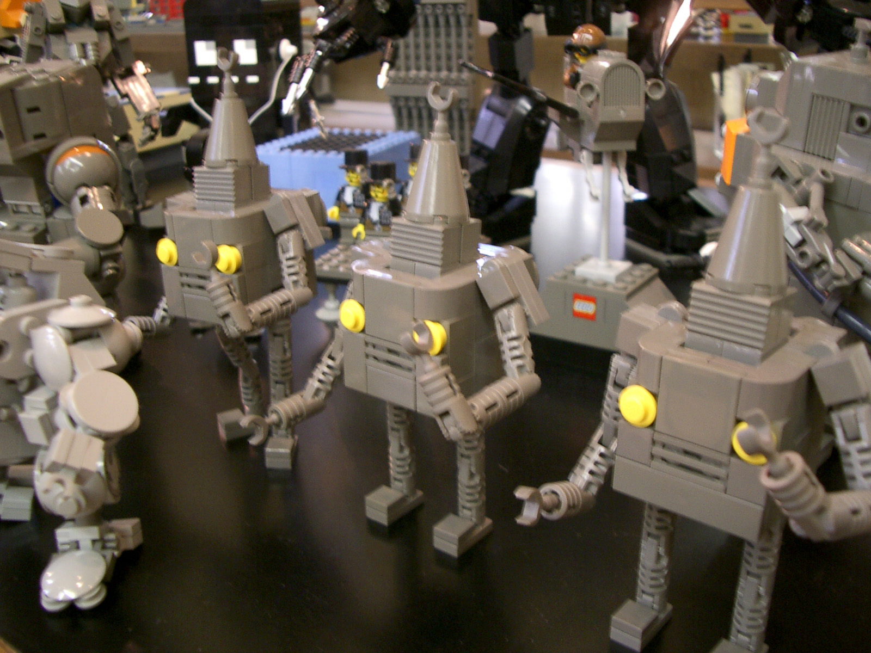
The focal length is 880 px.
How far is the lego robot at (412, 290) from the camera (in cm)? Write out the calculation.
Edges: (432, 82), (459, 555)
Physical size: about 12.1 cm
Size in pixels = sqrt((459 - 432)^2 + (555 - 82)^2) = 474 px
Distance from the camera = focal length * physical size / size in pixels = 880 * 12.1 / 474 = 22.5 cm
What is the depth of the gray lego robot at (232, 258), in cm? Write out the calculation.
Edges: (219, 50), (291, 467)
Physical size: about 12.8 cm
Size in pixels = sqrt((291 - 219)^2 + (467 - 50)^2) = 423 px
Distance from the camera = focal length * physical size / size in pixels = 880 * 12.8 / 423 = 26.6 cm
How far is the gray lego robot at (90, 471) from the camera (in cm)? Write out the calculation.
Edges: (86, 295), (86, 609)
Physical size: about 7.5 cm
Size in pixels = 609 - 295 = 314 px
Distance from the camera = focal length * physical size / size in pixels = 880 * 7.5 / 314 = 21.0 cm
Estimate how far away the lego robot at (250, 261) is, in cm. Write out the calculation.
Edges: (218, 50), (289, 468)
Physical size: about 12.8 cm
Size in pixels = sqrt((289 - 218)^2 + (468 - 50)^2) = 424 px
Distance from the camera = focal length * physical size / size in pixels = 880 * 12.8 / 424 = 26.6 cm
